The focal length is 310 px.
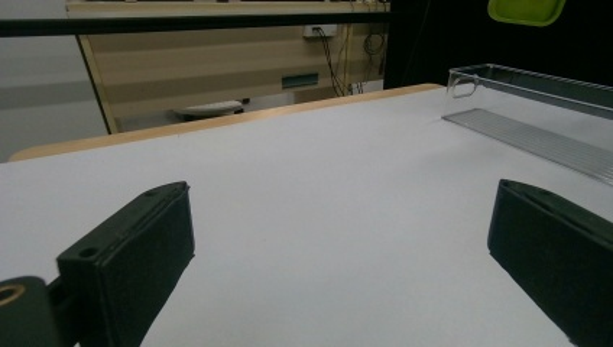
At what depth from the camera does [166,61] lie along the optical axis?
4.270 feet

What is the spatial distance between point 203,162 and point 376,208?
19.9 cm

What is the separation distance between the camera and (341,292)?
20.3 cm

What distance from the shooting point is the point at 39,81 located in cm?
110.7

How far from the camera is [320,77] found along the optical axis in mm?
1683

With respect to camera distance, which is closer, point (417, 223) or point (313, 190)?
point (417, 223)

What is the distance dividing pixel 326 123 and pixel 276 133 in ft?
0.261

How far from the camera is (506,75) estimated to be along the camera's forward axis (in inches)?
18.36

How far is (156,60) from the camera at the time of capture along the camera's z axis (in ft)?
4.201

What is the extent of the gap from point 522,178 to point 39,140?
1.520 m

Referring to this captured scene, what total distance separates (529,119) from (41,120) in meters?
1.503

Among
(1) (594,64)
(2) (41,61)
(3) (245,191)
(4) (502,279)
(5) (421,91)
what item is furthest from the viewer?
(2) (41,61)

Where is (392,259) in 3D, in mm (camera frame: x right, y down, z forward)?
(62, 63, 228)

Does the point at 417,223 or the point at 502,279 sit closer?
the point at 502,279

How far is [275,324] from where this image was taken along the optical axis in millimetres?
183

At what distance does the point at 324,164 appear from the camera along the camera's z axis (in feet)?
1.165

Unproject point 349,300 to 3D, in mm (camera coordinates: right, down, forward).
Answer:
(27, 80, 198)

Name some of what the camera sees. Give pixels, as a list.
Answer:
- clear tray (550, 83)
- green case (526, 10)
